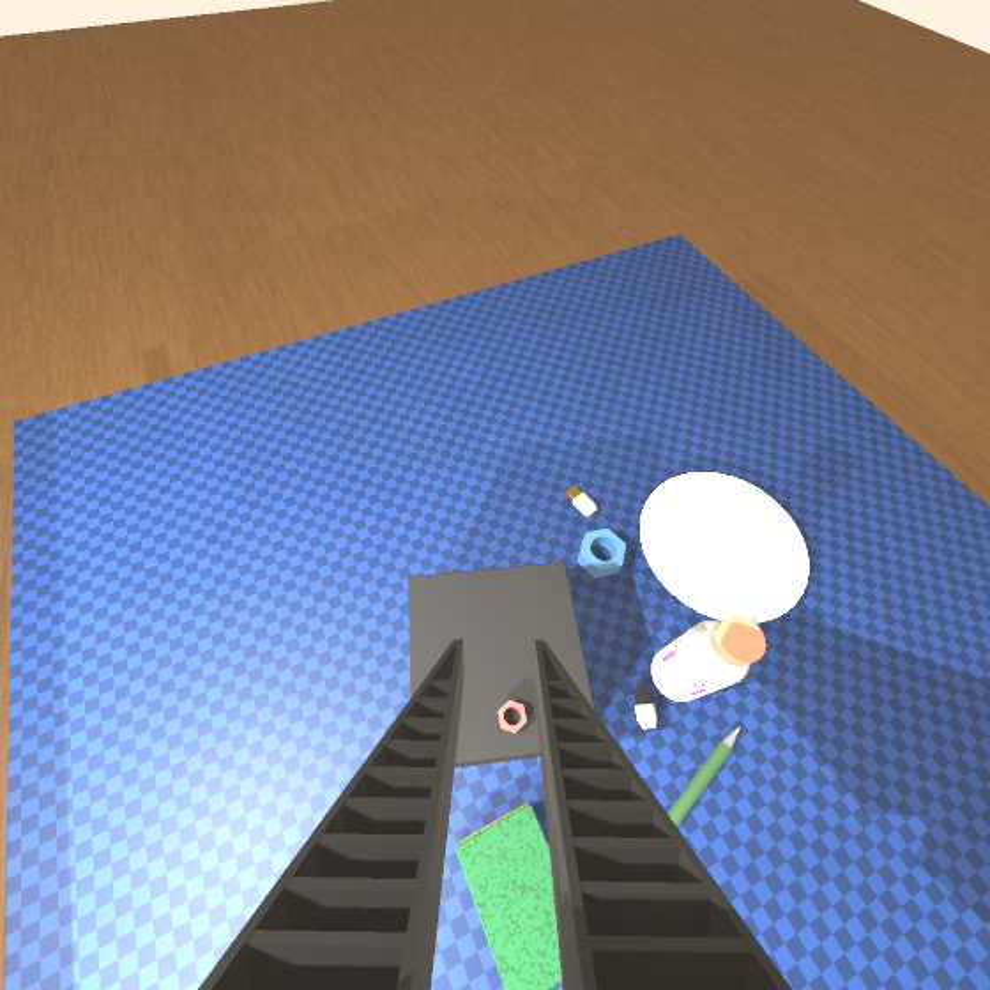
> What would it take, sideways and vertically, for the arm to point at the plug seen at column 644, row 709? No need to be exact. Don't use digits.
One hundred sixteen millimetres to the right; one hundred sixty-two millimetres down.
> How much should the claw move across and up or down to aim at the sponge seen at column 515, row 898? No need to be exact. Don't use digits.
Eleven millimetres to the right; two hundred twenty-seven millimetres down.
> From the fingertips, how far forward (along the gripper axis) is the pen? No need to be exact. Don't use digits.
One hundred forty-one millimetres.
